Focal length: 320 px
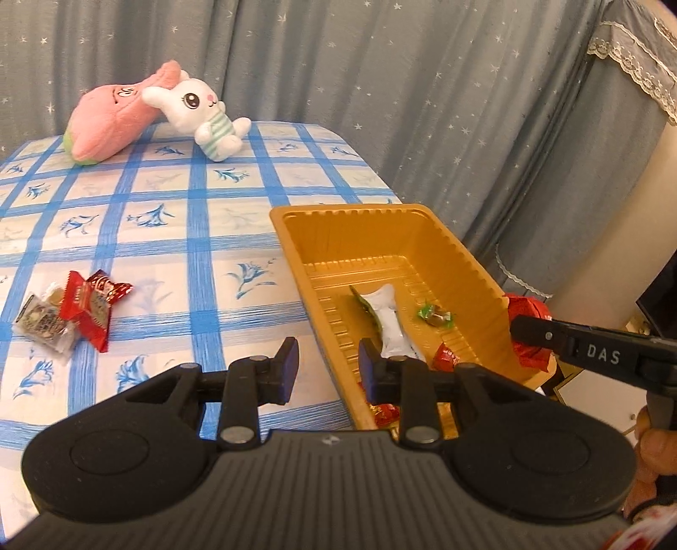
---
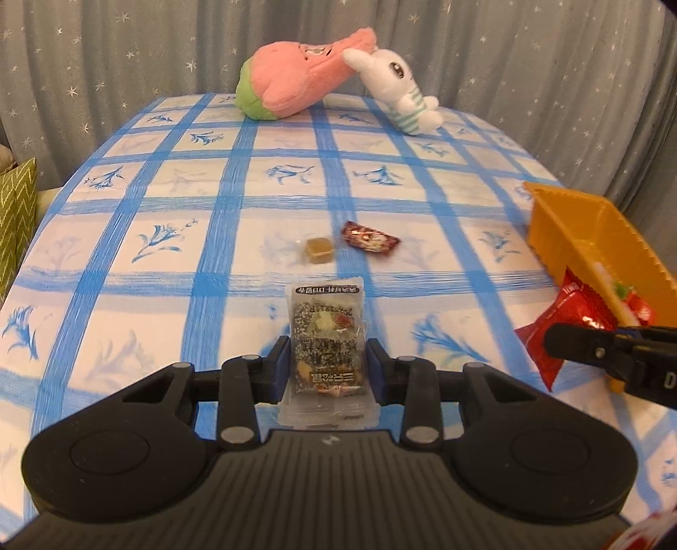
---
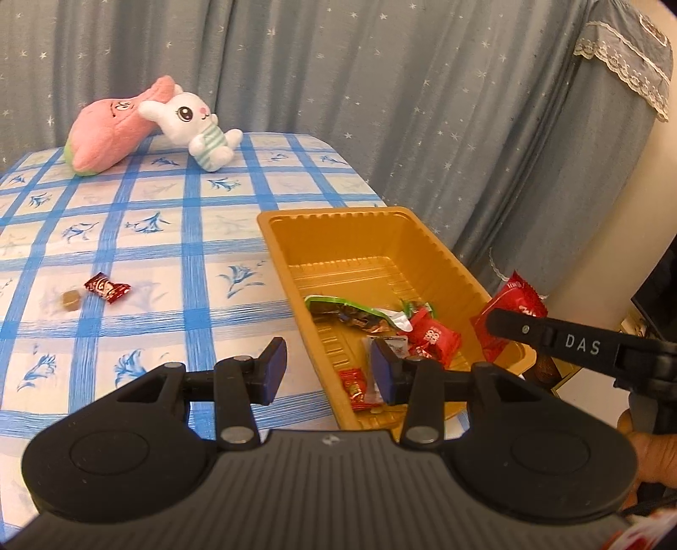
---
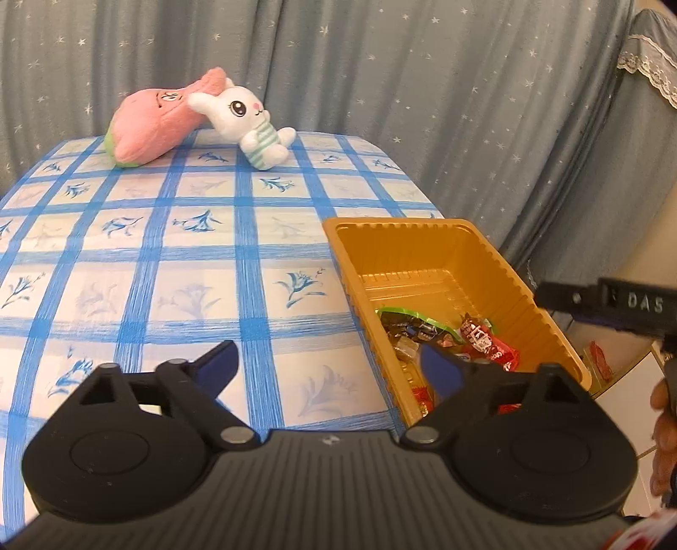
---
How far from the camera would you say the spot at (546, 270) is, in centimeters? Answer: about 109.1 centimetres
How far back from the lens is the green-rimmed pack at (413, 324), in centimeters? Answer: about 29.5 centimetres
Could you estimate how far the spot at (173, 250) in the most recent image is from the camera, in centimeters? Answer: about 34.2 centimetres
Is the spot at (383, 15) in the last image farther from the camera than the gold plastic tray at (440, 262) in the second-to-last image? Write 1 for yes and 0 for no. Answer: 1
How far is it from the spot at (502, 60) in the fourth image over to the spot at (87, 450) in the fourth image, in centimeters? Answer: about 114.1 centimetres
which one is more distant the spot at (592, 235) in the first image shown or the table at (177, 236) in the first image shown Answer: the spot at (592, 235) in the first image shown
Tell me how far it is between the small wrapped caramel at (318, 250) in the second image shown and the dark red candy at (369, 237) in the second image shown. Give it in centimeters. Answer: about 4.7 centimetres
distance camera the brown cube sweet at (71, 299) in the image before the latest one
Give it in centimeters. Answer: about 25.4 centimetres
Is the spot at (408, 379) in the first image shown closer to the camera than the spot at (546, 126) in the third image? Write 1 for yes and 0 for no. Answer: 1
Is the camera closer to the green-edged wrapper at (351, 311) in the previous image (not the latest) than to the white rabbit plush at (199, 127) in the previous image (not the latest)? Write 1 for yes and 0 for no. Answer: 1
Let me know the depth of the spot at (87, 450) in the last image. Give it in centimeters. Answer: about 4.3 centimetres
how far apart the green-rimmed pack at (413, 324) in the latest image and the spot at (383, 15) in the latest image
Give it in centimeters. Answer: about 74.7 centimetres
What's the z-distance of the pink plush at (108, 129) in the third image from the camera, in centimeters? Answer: about 39.9 centimetres
